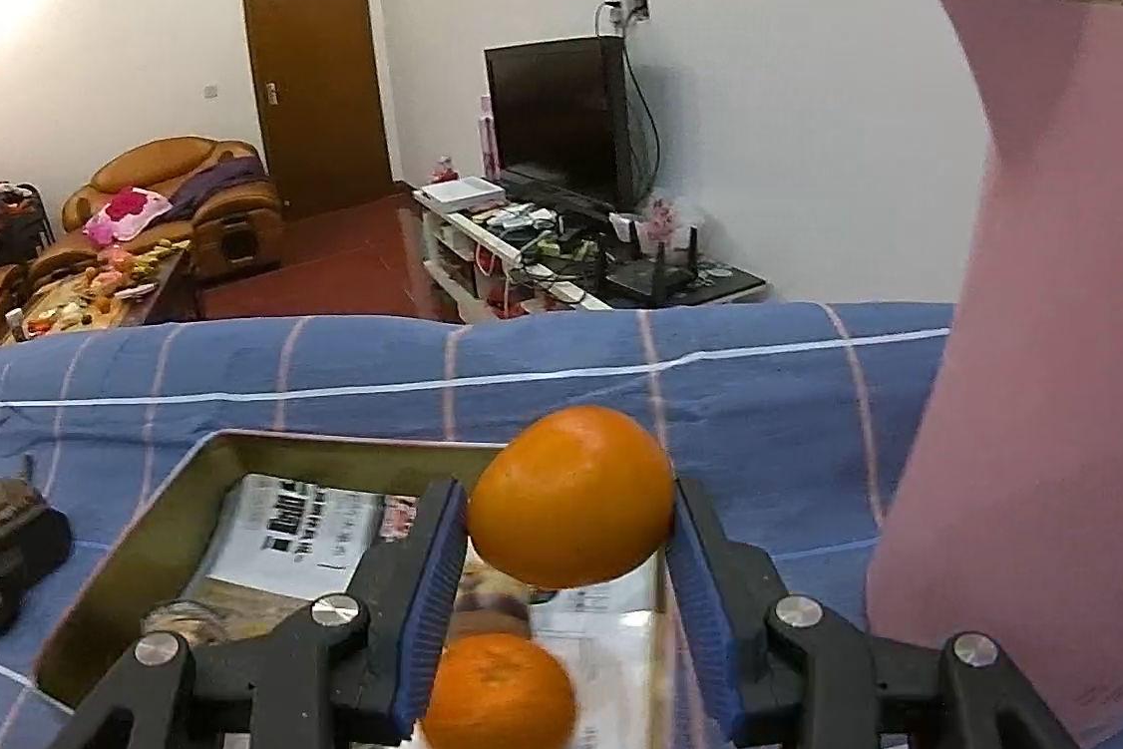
open gripper how much for the smooth orange citrus fruit at (572, 506) in cm?
Answer: About 3.8 cm.
depth check: the dark television at (561, 119) vs the tall pink jug at (1071, 430), which is farther
Answer: The dark television.
In three-dimensional space, how far apart are the tall pink jug at (1071, 430) and the dark television at (561, 119) in cm?
Answer: About 167.6 cm.
